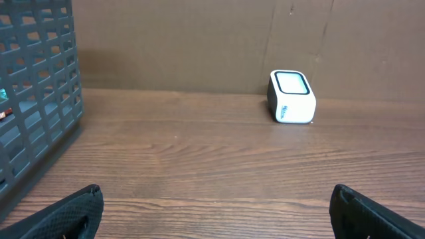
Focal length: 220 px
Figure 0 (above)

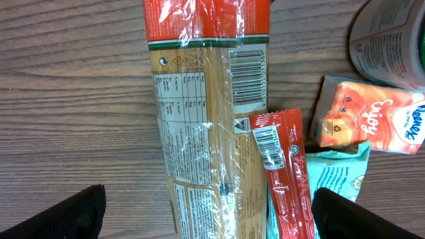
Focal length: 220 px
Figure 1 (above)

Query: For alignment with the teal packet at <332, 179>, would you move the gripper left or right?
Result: right
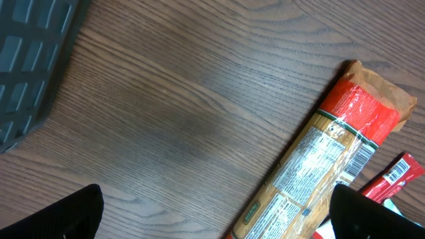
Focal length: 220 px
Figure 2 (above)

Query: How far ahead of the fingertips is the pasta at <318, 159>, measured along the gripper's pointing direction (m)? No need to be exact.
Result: 0.12
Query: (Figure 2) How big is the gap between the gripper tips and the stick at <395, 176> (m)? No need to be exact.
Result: 0.28
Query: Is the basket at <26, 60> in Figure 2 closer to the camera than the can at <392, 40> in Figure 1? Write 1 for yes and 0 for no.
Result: 0
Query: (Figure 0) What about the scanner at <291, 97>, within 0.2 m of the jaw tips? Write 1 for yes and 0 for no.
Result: 0
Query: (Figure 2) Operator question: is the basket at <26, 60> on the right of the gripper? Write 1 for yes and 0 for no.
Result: 0
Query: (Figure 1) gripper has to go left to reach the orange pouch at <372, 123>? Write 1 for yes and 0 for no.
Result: 0
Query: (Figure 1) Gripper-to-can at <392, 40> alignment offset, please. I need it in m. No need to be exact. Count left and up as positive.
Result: [-0.10, +0.06]
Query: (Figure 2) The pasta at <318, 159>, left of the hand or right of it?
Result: right
